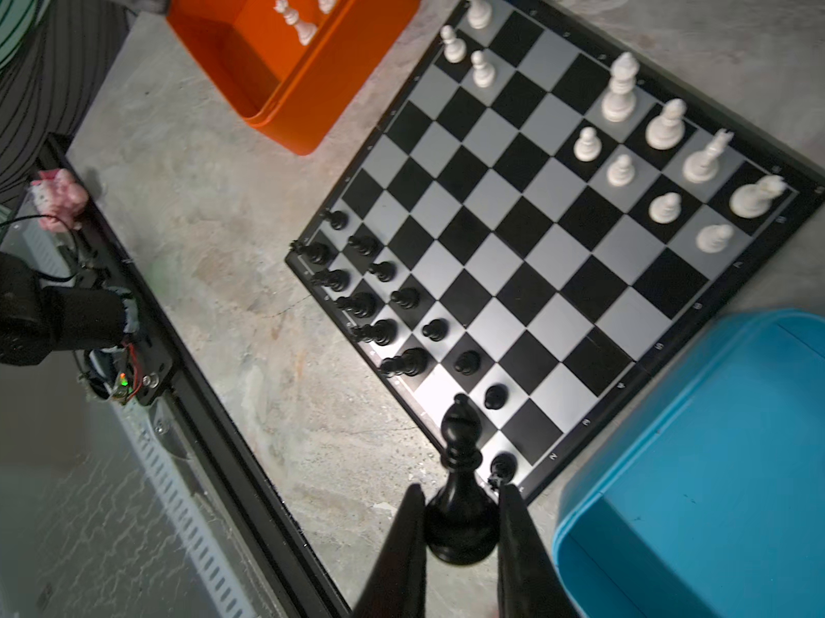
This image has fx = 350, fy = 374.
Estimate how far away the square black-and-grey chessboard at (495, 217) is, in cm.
25.7
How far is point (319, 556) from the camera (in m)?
0.310
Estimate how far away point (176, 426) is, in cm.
37.1
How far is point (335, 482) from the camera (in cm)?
30.9
